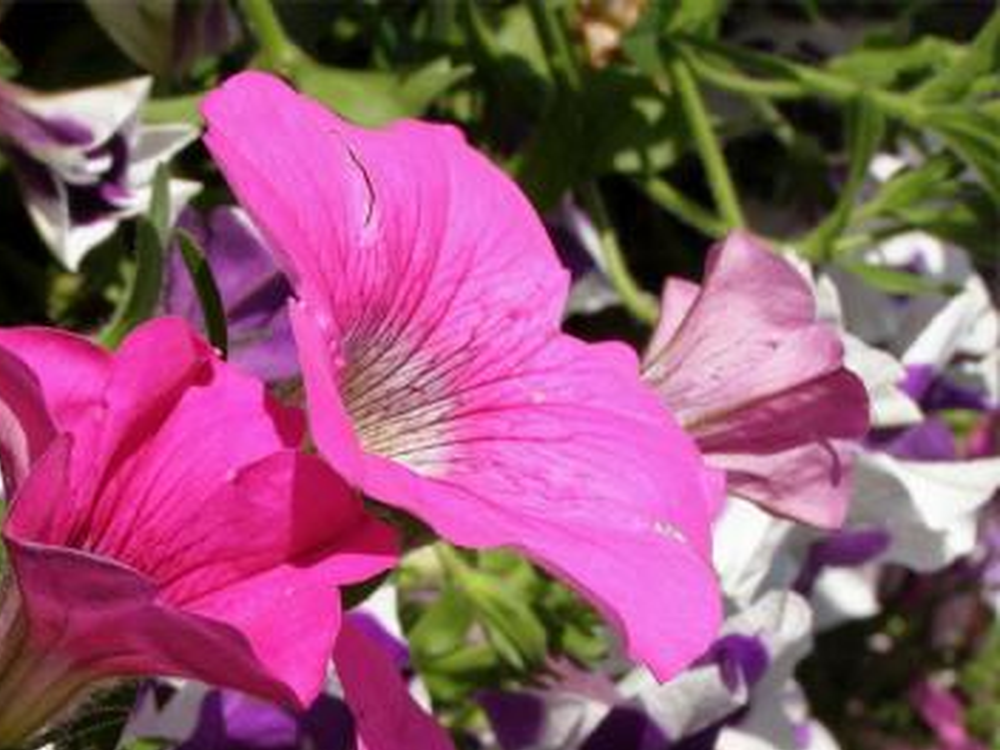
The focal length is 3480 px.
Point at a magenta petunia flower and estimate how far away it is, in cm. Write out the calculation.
Position in the image: (470, 365)
Opposite edges: (231, 80), (708, 643)
Apparent size = sqrt((708 - 231)**2 + (643 - 80)**2) = 738 px
Real size ~ 6.3 cm
Distance from the camera = focal length * real size / apparent size = 3480 * 6.3 / 738 = 29.7 cm
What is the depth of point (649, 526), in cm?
28.9
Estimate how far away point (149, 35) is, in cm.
43.3
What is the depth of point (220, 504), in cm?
27.6
